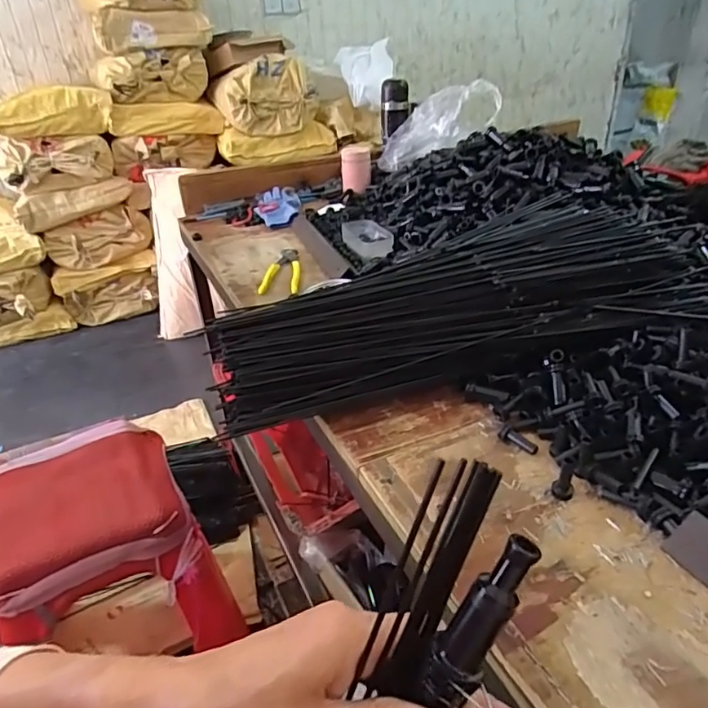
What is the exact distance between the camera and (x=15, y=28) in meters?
2.093

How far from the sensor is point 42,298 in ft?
6.955

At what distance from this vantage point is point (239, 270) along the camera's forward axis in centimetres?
93.5

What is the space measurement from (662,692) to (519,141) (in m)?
0.867

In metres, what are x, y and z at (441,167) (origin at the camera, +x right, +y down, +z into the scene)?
(0.164, -0.348, 1.027)

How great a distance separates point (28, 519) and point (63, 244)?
1584 mm

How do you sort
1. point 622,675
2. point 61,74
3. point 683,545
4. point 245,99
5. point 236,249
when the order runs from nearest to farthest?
point 622,675
point 683,545
point 236,249
point 245,99
point 61,74

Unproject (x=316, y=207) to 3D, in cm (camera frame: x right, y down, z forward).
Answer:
(-8.0, -31.6, 118.7)

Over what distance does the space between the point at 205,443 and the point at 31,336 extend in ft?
3.328

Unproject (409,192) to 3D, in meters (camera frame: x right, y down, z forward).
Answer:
(0.104, -0.301, 1.022)

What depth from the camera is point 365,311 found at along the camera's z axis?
59.1cm

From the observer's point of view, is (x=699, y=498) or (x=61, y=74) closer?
(x=699, y=498)

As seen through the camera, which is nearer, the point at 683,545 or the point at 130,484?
the point at 683,545

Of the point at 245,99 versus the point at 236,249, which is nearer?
the point at 236,249

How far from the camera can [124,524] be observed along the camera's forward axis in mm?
820

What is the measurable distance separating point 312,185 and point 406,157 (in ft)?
0.732

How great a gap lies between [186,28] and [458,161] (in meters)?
1.455

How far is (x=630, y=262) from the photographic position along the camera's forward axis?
24.59 inches

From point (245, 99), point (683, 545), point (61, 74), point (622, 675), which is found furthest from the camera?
point (61, 74)

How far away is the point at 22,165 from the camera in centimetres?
191.9

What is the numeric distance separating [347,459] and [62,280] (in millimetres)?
1996

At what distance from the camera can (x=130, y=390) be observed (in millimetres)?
1972

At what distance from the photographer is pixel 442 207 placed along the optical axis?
3.018 ft
